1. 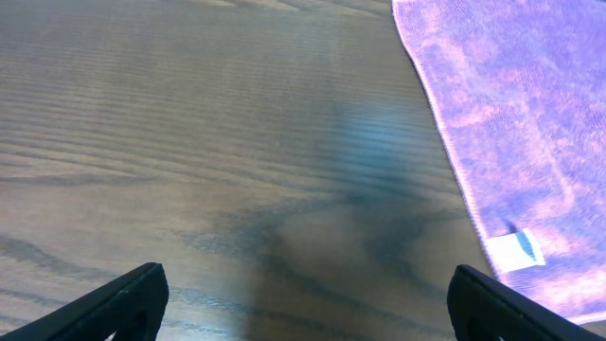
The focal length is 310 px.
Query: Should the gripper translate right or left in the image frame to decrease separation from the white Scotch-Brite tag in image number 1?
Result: right
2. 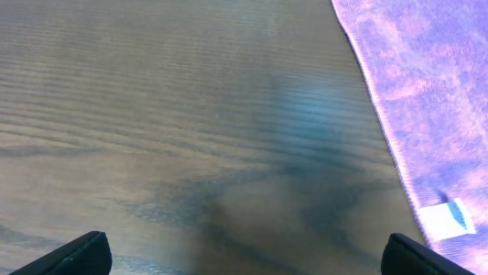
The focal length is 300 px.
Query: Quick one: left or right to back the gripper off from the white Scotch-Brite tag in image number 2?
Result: left
